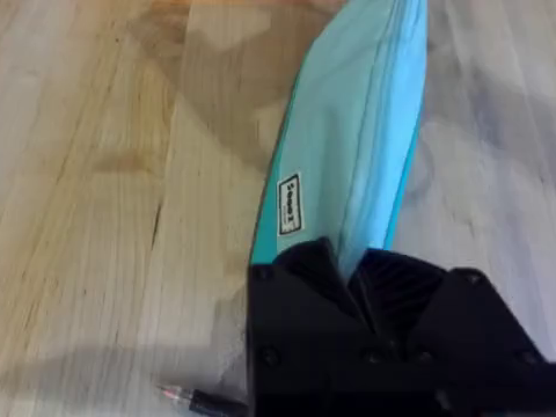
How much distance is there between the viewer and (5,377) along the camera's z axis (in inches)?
8.18

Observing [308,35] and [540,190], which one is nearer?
[540,190]

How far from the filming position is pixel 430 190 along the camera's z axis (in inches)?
12.08

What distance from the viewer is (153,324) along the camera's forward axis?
233 millimetres

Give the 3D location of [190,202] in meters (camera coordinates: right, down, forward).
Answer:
(-0.057, -0.004, 0.268)

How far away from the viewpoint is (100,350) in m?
0.222

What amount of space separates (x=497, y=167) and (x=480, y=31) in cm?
14.1

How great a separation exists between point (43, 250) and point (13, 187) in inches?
1.91

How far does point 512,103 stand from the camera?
358 millimetres

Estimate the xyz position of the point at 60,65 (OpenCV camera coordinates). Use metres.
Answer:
(-0.158, -0.104, 0.295)

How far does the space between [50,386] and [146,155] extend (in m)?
0.148

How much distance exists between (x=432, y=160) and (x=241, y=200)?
0.479 feet

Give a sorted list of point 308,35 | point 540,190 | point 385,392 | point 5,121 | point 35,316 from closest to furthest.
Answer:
point 385,392
point 35,316
point 5,121
point 540,190
point 308,35

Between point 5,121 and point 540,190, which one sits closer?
point 5,121

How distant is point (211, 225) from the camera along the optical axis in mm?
265

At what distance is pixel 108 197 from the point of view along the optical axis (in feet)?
0.851

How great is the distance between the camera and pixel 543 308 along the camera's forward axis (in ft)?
0.930

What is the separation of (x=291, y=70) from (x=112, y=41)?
138 mm

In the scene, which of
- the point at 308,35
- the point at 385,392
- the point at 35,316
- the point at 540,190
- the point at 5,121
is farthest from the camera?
the point at 308,35

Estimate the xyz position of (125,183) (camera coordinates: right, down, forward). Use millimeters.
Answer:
(-99, -16, 265)

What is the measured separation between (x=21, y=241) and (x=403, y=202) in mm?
246

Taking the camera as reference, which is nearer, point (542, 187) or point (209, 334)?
point (209, 334)

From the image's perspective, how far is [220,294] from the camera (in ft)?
0.811
